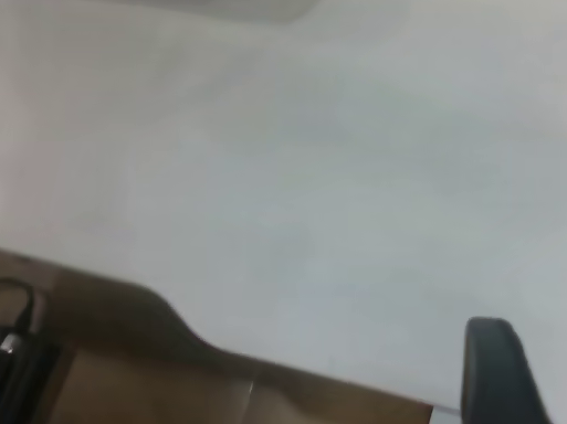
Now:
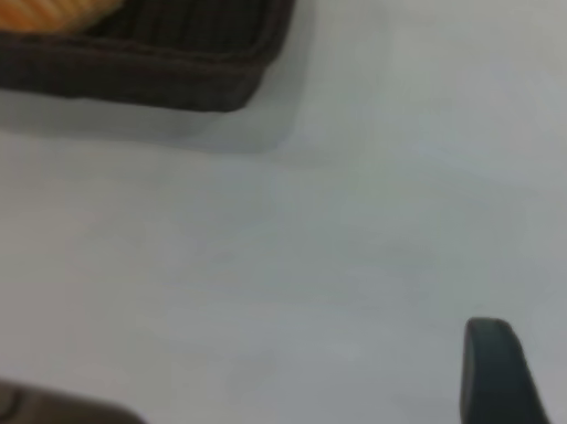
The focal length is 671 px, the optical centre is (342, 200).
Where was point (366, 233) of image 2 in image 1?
[396, 119]
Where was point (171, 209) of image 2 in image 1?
[189, 83]
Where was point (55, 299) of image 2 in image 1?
[70, 175]
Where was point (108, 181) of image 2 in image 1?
[121, 48]
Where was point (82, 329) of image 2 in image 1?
[98, 207]
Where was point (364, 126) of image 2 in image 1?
out of view
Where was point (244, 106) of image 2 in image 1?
out of view
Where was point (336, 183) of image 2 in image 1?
[366, 62]
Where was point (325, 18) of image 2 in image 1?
out of view
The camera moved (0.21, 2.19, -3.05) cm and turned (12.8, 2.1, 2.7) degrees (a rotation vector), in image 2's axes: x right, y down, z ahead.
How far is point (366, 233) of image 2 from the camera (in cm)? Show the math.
Match in image 1: (396, 119)
Lens distortion: small
With the camera's turn undone = (396, 119) rotated by (-12.8, -2.1, -2.7) degrees = (371, 268)
Disparity in y = 268 - 233 = 35 px
Pixels from centre = 268 - 200 = 68 px
Depth = (focal length * move down - pixels from centre * move ahead) / disparity = (671 * 2.19 - 68 * (-3.05)) / 35 = (1469.49 - (-207.4)) / 35 = 1676.89 / 35 = 47.9 cm
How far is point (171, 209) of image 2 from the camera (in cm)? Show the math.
Match in image 1: (189, 83)
Lens distortion: small
With the camera's turn undone = (189, 83) rotated by (-12.8, -2.1, -2.7) degrees = (163, 242)
Disparity in y = 242 - 209 = 33 px
Pixels from centre = 242 - 200 = 42 px
Depth = (focal length * move down - pixels from centre * move ahead) / disparity = (671 * 2.19 - 42 * (-3.05)) / 33 = (1469.49 - (-128.1)) / 33 = 1597.59 / 33 = 48.4 cm
